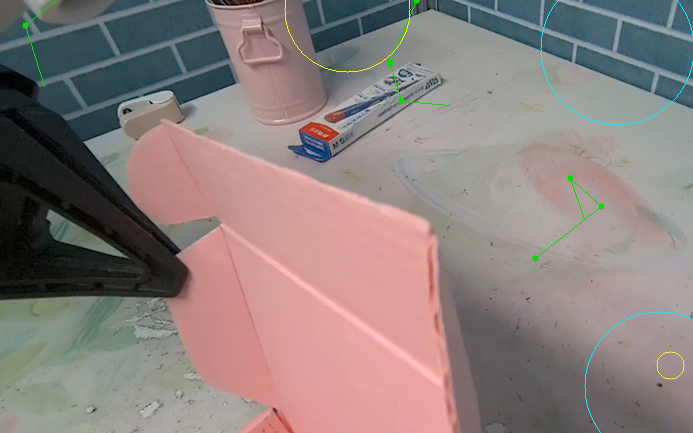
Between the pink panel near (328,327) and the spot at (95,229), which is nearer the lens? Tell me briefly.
The pink panel near (328,327).

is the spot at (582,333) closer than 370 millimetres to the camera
Yes.

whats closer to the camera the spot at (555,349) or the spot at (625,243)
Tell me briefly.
Pretty sure it's the spot at (555,349).

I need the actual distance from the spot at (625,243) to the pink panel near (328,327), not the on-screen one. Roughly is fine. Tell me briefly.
Somewhere around 290 millimetres.

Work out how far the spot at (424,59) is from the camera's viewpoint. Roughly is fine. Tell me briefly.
Close to 643 millimetres.

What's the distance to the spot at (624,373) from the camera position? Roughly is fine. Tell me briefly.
It's 242 millimetres away.

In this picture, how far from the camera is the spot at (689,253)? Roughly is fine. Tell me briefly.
The camera is 300 millimetres from the spot at (689,253).

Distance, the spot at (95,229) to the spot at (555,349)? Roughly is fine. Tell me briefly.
I'd say 253 millimetres.

